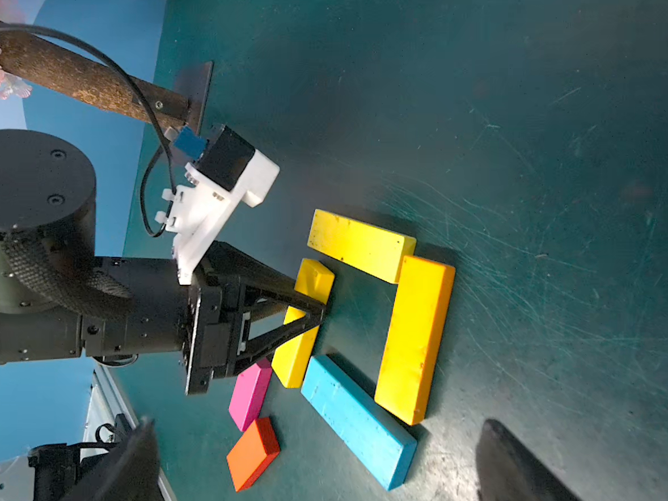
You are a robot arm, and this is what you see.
<question>How far in front of the tool tip does the magenta block at pixel 238,406 sit along the gripper's pointing direction, ignoring sideways offset? No need to be exact.</question>
<answer>around 189 mm</answer>
<question>left or right of the gripper, the orange block at pixel 257,449?</question>
<answer>left</answer>
<question>how far sideways is the magenta block at pixel 238,406 from the tool tip
No need to be exact.</question>
<answer>66 mm left</answer>
<question>How much farther forward along the gripper's axis is the orange block at pixel 257,449 than the fingertips? No need to be exact.</question>
<answer>around 152 mm</answer>
